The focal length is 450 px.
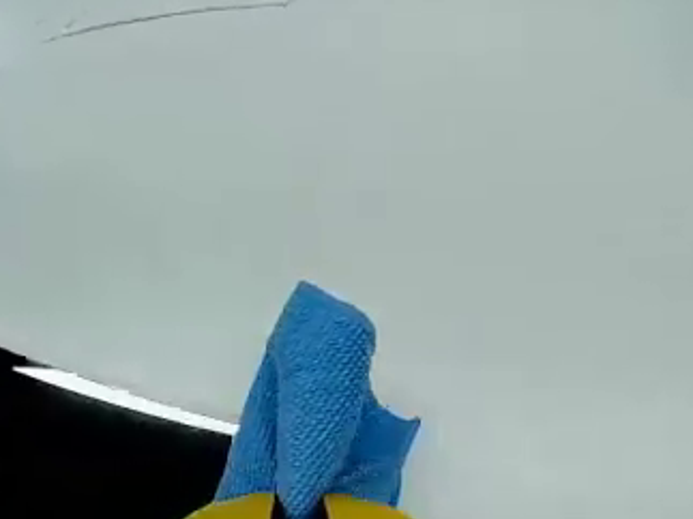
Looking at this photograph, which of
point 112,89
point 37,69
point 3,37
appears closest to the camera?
point 112,89

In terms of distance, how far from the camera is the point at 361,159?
0.256 meters

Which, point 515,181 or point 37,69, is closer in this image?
point 515,181

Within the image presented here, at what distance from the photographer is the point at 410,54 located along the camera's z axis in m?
0.314

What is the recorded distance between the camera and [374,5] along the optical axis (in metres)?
0.363

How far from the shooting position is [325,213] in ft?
0.771

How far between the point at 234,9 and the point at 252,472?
1.342 ft

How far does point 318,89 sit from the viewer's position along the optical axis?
0.294 meters

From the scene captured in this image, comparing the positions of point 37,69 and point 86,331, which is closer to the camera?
point 86,331

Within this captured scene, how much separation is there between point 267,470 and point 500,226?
17.7 centimetres

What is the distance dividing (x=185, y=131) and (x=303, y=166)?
90 millimetres

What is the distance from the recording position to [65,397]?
0.178 meters

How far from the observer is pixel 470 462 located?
0.547 feet

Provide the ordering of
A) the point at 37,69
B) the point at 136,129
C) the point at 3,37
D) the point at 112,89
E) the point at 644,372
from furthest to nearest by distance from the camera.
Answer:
the point at 3,37 → the point at 37,69 → the point at 112,89 → the point at 136,129 → the point at 644,372

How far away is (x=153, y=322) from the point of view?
0.203m

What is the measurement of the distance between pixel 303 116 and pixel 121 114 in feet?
0.466

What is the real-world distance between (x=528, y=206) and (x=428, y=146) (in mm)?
68

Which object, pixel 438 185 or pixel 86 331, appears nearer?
pixel 86 331

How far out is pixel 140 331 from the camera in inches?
7.92

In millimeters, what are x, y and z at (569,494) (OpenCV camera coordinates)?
(99, 95, 157)

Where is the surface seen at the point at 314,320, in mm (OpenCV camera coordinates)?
(-8, 15, 109)

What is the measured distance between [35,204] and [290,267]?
0.191 metres

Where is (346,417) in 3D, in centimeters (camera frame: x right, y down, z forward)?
(0.1, 3.6, 10.0)
